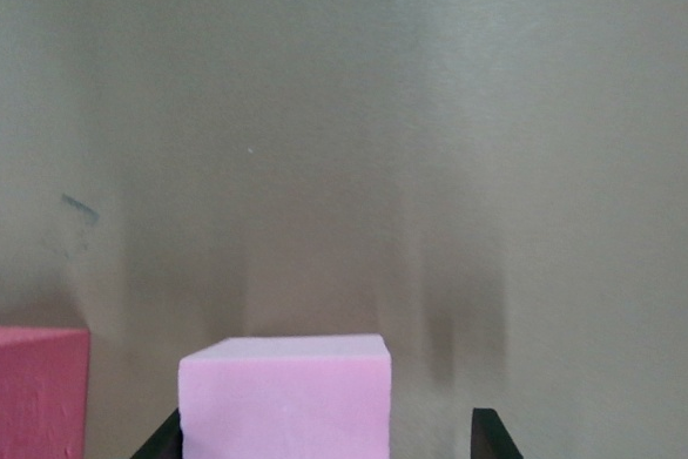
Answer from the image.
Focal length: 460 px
Prompt: Switching this landscape shot to portrait by rotating it 90 degrees to the right, is the pink block seen at 285,434 below or above the red block seen at 32,411?
Response: Below.

Prompt: The arm must reach the red block seen at 32,411, starting from the pink block seen at 285,434; which direction across the image is that, right or left?
Response: Left.

